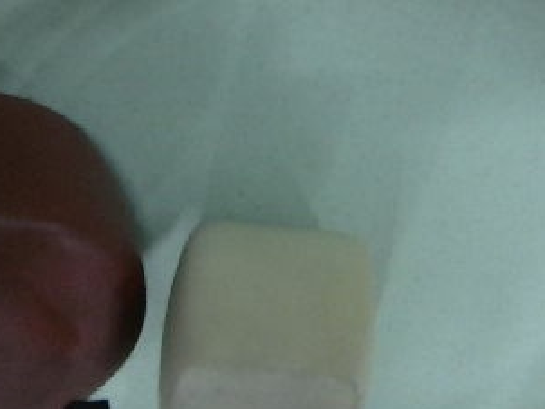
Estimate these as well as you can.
As for the spot at 331,181 and the spot at 311,393, the farther away is the spot at 331,181.
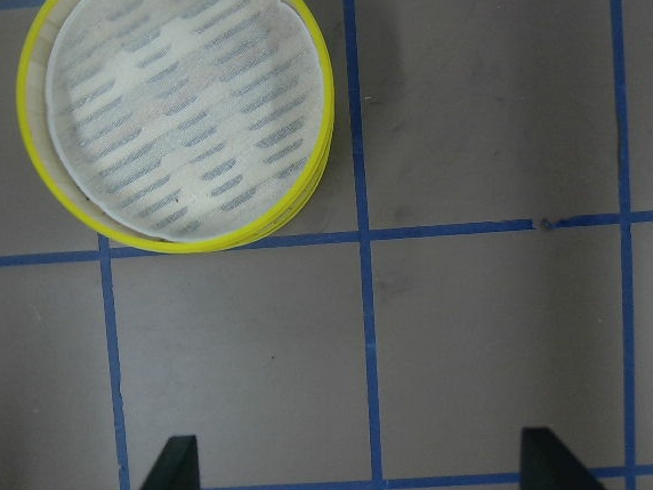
As for the spot at 164,51 and the spot at 585,120, the farther away is the spot at 585,120.
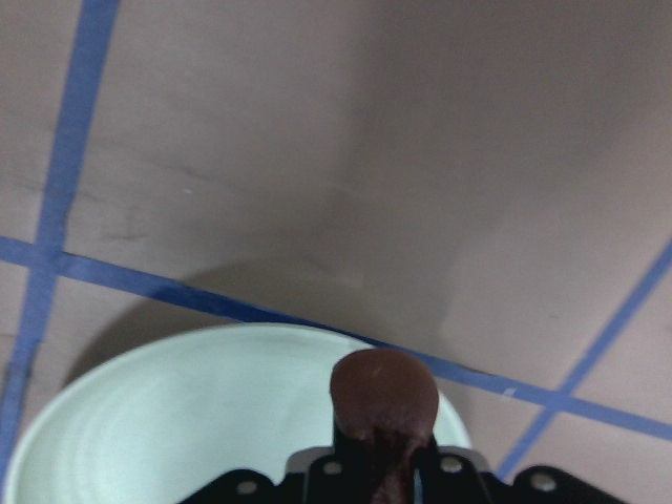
As for the spot at 587,242 and the spot at 560,384, the farther away is the spot at 560,384.
